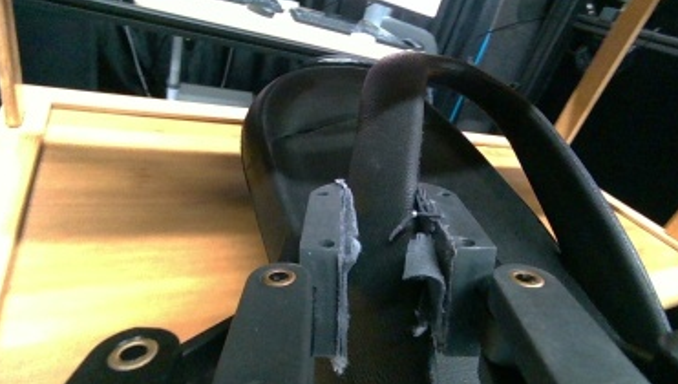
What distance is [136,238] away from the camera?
162 mm

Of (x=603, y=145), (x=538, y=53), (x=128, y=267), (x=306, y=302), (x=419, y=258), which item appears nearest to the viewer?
(x=306, y=302)

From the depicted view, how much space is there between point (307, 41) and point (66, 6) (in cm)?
54.8

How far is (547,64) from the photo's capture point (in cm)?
126.8

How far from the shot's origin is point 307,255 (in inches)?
3.05

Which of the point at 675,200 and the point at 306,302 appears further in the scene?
the point at 675,200

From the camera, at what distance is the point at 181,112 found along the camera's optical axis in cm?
26.6

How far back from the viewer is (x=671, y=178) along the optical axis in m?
1.017

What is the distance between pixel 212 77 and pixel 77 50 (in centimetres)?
73.1

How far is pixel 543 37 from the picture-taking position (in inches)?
49.13

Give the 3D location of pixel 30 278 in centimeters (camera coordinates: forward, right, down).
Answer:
(13.3, -10.3, 2.9)

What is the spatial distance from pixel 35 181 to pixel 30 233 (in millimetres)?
36

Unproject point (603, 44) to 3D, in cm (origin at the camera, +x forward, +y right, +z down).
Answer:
(36.5, 24.8, -13.8)

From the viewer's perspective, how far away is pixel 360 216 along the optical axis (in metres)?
0.108

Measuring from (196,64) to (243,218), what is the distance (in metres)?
1.897

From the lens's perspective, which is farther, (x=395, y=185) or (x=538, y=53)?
(x=538, y=53)

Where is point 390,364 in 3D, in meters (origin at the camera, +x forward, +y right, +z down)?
(0.085, 0.011, 0.037)

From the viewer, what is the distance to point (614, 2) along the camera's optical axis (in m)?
1.180

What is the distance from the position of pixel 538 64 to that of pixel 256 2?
93.1cm

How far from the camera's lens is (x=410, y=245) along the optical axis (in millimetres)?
95

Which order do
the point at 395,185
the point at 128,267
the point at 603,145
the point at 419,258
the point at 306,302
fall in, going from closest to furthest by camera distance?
1. the point at 306,302
2. the point at 419,258
3. the point at 395,185
4. the point at 128,267
5. the point at 603,145

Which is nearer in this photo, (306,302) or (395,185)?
(306,302)

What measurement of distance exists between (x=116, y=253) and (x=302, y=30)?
3.895 feet
